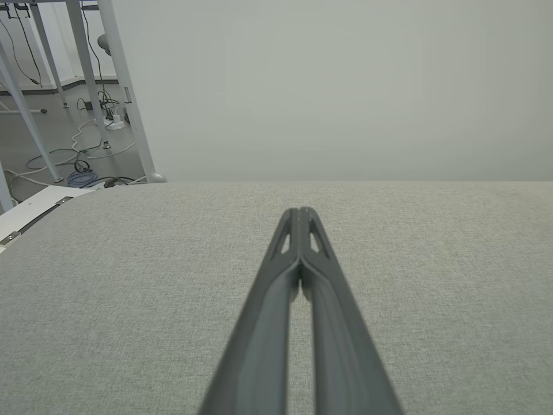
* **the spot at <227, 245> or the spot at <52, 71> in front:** the spot at <227, 245>
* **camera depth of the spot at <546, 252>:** 30 cm
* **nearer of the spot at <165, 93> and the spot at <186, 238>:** the spot at <186, 238>
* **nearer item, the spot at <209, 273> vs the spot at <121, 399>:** the spot at <121, 399>
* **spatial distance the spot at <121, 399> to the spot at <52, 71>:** 289 cm
